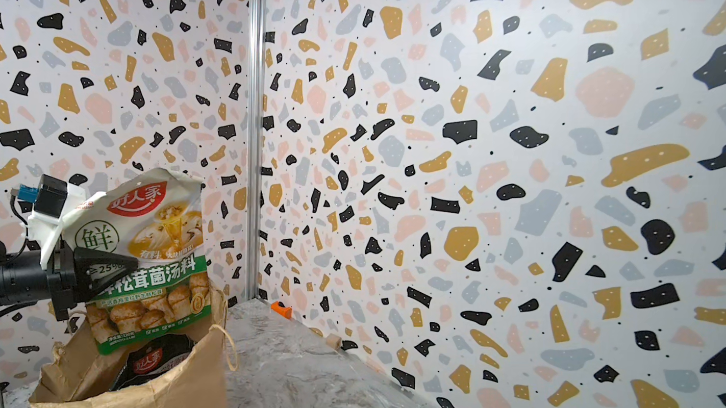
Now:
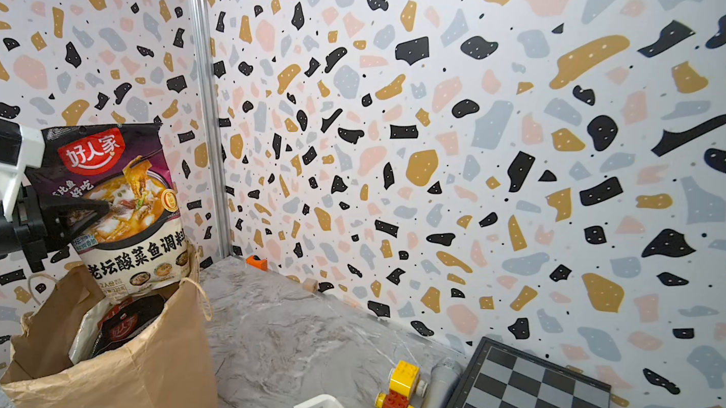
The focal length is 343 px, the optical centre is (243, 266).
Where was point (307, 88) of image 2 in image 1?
[352, 152]
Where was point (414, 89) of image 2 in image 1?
[459, 167]
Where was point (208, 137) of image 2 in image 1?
[249, 183]
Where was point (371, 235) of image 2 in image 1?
[402, 301]
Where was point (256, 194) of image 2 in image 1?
[289, 243]
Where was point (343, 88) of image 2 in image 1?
[387, 157]
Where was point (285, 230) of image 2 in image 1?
[314, 282]
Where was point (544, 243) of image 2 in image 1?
[588, 339]
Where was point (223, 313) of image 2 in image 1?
[242, 356]
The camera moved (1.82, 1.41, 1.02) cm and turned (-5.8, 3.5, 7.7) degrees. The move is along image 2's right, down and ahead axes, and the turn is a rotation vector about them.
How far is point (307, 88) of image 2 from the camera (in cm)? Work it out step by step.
In image 1: (352, 152)
Lens distortion: small, but non-square pixels can throw off triangulation
Depth ≈ 74.5 cm
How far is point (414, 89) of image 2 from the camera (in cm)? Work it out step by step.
In image 1: (459, 167)
Lens distortion: small, but non-square pixels can throw off triangulation
Depth ≈ 60.3 cm
